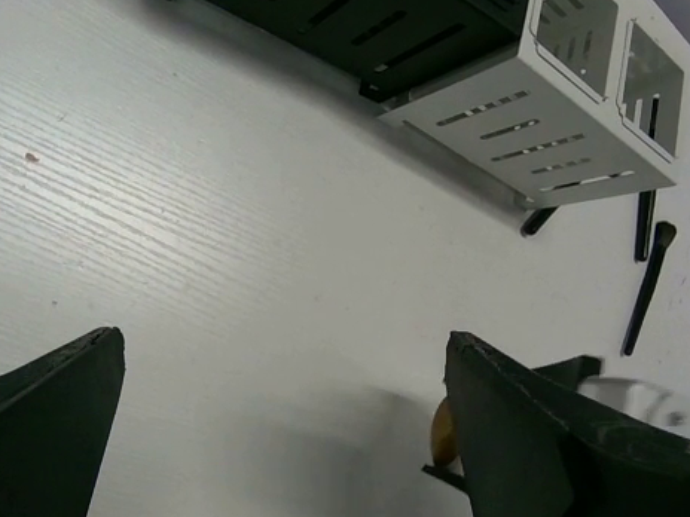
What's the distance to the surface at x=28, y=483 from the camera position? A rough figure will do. In camera coordinates, the surface at x=28, y=483 has a depth of 95 millimeters.
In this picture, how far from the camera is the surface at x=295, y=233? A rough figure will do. Seen from the camera, the surface at x=295, y=233 lies at a depth of 400 millimeters.
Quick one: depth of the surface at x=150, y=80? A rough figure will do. Along the camera's viewing axis, the surface at x=150, y=80 is 348 millimeters out.
